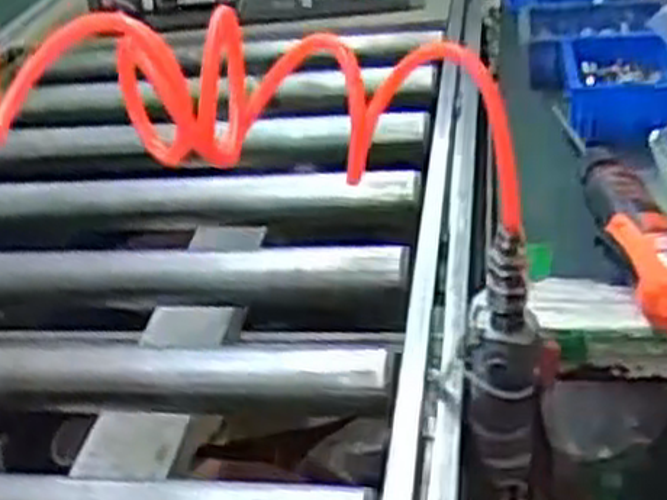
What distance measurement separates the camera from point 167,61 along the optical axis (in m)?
0.527

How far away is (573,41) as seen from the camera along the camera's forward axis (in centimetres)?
107.7

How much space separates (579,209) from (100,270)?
0.399m

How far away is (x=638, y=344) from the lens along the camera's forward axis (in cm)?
70.4

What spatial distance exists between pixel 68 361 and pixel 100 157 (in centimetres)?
38.9

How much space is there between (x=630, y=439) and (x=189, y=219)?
46.8cm

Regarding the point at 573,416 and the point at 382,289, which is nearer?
the point at 382,289

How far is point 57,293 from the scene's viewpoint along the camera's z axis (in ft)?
3.092

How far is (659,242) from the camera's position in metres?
0.711

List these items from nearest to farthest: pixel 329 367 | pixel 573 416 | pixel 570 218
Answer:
pixel 329 367 → pixel 570 218 → pixel 573 416

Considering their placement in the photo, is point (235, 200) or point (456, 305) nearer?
point (456, 305)

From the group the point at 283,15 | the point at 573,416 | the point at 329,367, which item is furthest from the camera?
the point at 283,15

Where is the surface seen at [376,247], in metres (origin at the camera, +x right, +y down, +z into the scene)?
(0.034, -0.002, 0.883)

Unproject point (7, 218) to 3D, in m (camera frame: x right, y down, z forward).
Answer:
(-0.322, -0.032, 1.057)

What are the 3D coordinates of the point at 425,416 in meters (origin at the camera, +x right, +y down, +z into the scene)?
(0.058, 0.105, 0.692)

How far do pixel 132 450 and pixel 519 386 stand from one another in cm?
52.8

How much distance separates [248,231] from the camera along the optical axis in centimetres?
106.1

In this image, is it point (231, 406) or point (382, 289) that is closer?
point (231, 406)

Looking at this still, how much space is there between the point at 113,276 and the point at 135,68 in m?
0.388

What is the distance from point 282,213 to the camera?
104.5cm

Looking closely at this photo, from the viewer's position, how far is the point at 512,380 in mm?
643

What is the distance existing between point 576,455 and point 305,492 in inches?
18.90

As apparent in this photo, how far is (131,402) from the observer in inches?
30.79
